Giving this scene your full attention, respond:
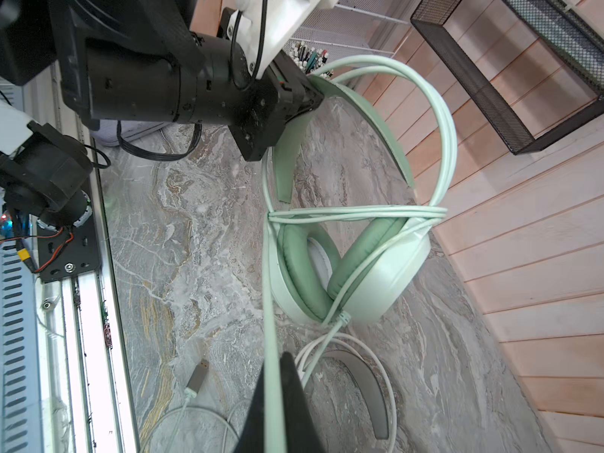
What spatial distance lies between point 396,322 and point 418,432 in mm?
165

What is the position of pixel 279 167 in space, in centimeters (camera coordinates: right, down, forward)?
(-2.5, -5.8, 26.5)

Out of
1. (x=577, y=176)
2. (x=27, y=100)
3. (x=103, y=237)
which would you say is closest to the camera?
(x=103, y=237)

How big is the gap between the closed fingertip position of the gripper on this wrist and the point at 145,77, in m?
0.16

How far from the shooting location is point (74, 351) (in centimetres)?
30.6

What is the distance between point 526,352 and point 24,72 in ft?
2.92

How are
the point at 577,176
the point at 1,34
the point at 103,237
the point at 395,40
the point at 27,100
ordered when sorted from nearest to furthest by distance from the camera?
the point at 1,34
the point at 103,237
the point at 27,100
the point at 577,176
the point at 395,40

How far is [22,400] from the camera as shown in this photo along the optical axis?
10.59 inches

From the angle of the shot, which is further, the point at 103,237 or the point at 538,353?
the point at 538,353

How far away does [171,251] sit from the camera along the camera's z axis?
15.92 inches

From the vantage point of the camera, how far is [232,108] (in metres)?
0.19

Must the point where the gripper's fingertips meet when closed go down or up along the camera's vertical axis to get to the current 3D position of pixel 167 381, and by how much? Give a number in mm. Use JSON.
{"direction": "down", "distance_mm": 152}

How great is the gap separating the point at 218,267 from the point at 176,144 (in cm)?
25.4

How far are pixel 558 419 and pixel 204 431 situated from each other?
0.73m

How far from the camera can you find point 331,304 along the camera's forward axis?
24.7 centimetres

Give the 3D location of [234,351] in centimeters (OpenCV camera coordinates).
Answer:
(-10.6, 18.2, 38.8)

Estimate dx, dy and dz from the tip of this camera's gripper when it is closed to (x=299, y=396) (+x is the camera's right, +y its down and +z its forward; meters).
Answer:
(0.010, -0.005, -0.023)

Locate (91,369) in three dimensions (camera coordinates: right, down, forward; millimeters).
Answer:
(-275, 175, 307)

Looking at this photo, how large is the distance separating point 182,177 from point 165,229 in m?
0.10

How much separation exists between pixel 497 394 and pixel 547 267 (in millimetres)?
264

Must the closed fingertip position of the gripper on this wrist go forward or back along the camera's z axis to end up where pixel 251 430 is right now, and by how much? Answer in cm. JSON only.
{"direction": "back", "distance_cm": 3.4}

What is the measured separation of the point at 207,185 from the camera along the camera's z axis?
1.571ft

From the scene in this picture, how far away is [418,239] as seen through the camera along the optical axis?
20.1cm

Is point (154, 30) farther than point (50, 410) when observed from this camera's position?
No

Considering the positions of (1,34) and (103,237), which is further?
(103,237)

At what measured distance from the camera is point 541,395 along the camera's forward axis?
0.62 meters

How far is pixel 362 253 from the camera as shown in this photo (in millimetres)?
213
